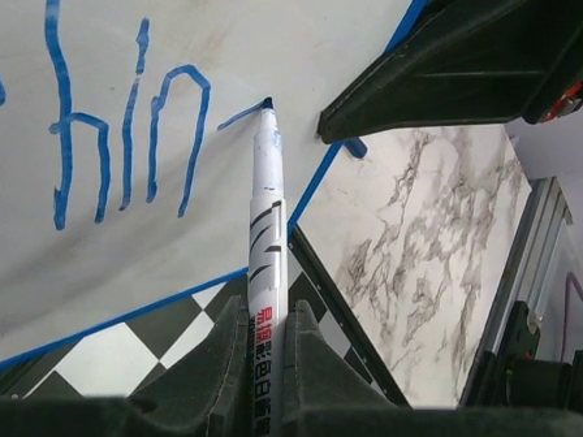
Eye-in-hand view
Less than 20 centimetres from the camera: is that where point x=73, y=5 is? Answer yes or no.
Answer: yes
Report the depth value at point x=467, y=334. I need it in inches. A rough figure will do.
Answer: ~20 inches
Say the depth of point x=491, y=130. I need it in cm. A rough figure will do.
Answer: ~60 centimetres
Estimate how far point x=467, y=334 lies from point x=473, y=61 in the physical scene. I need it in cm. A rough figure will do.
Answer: ~40 centimetres
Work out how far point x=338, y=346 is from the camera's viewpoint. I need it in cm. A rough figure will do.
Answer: ~34 centimetres
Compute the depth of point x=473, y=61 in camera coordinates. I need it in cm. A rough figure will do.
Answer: ~18 centimetres
